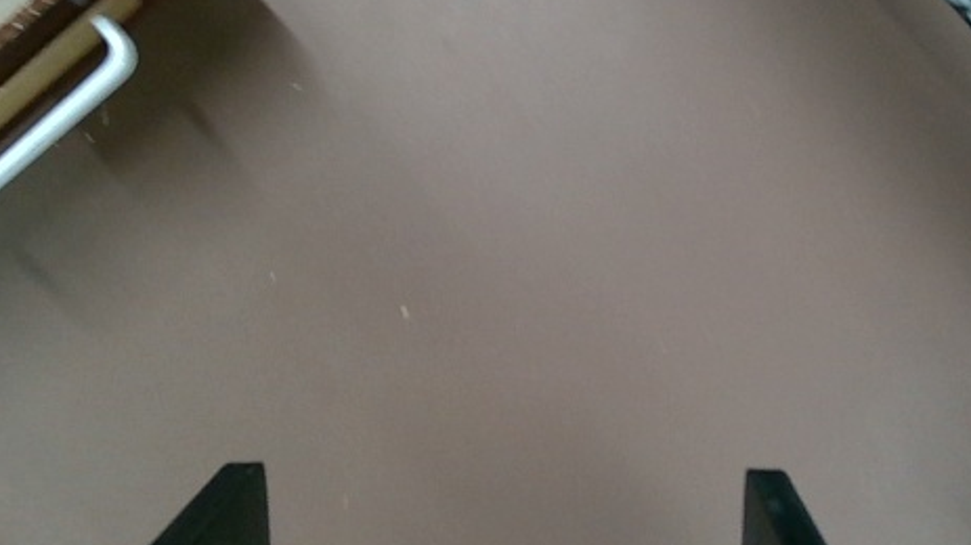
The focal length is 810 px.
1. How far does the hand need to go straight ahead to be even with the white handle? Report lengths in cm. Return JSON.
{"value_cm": 34.0}
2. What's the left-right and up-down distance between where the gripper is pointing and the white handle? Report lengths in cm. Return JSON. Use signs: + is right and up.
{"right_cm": -27.4, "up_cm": 8.4}
